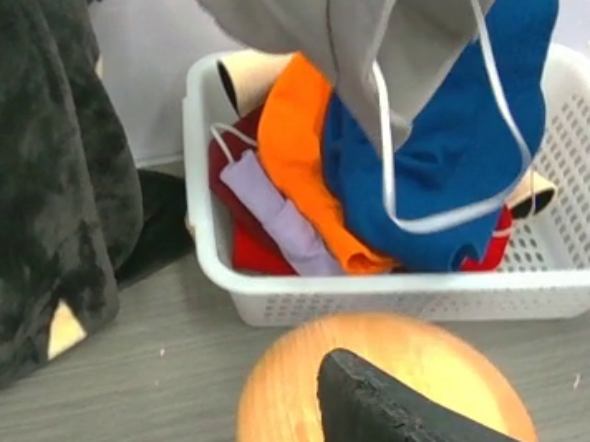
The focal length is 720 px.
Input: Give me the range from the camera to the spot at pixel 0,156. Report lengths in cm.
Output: ~39.2 centimeters
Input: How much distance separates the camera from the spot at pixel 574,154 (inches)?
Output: ~26.2 inches
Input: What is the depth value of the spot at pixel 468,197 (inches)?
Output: ~23.1 inches
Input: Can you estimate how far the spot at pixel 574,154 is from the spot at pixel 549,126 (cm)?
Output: ~4.4 centimeters
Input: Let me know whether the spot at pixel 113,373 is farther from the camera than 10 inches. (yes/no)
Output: yes
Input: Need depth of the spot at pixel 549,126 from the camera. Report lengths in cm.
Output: ~69.9 centimeters
